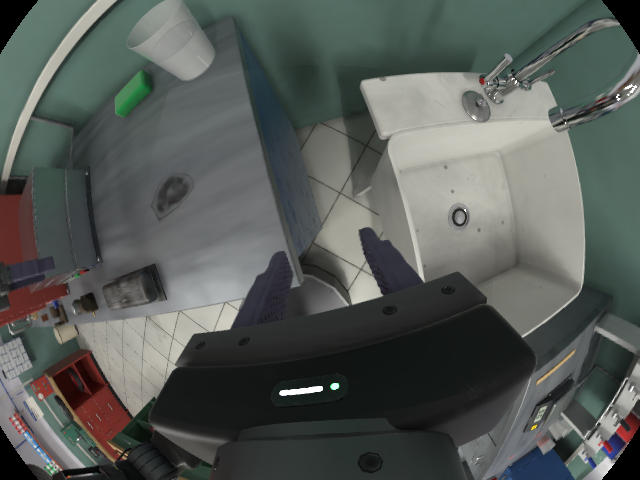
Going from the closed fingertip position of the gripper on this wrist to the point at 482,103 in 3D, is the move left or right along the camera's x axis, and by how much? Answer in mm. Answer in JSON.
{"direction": "right", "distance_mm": 283}

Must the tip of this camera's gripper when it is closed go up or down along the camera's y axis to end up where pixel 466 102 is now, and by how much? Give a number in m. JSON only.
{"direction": "up", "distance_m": 0.259}

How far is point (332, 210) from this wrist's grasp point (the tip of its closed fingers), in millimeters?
1017

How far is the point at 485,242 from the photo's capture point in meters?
0.617

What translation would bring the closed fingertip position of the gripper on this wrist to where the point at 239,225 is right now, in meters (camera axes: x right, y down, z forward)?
(-0.135, -0.034, 0.162)

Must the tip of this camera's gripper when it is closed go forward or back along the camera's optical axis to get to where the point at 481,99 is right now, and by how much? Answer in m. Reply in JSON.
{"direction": "forward", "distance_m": 0.080}

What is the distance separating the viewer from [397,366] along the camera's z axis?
0.044 meters

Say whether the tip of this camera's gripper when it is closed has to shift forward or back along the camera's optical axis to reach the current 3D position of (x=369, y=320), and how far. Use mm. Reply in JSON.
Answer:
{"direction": "back", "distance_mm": 122}

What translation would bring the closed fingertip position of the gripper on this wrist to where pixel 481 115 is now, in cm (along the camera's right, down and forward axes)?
(29.1, -23.8, 10.2)

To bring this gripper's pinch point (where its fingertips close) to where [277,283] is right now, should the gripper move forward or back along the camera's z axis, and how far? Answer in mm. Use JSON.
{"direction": "back", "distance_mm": 44}

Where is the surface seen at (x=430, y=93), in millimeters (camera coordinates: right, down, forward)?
(193, -256, 298)

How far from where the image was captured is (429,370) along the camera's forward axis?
40 millimetres

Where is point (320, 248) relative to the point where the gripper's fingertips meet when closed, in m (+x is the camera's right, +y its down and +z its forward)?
(-0.001, 0.036, 1.029)

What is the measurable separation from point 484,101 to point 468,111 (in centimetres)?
4.0

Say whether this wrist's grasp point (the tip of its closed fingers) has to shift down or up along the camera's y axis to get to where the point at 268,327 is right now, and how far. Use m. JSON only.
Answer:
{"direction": "down", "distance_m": 0.020}

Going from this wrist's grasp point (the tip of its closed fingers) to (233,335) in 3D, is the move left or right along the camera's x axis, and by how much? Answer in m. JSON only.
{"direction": "left", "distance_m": 0.036}

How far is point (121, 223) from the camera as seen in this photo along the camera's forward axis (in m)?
0.368

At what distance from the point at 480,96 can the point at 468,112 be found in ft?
0.189

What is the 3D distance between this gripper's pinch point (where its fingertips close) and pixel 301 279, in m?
0.191

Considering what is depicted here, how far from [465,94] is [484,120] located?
59mm
